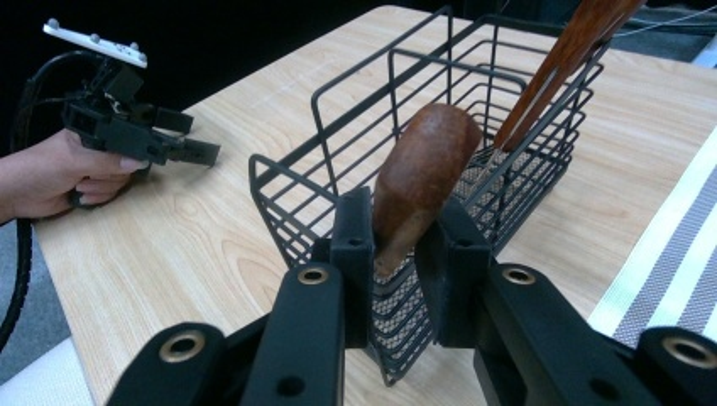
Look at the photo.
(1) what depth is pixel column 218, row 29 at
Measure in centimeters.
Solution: 72.0
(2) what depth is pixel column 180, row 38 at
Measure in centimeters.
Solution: 67.8
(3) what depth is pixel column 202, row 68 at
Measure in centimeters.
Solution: 72.9
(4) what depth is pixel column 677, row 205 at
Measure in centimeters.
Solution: 27.5
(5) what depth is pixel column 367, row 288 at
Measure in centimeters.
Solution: 7.8
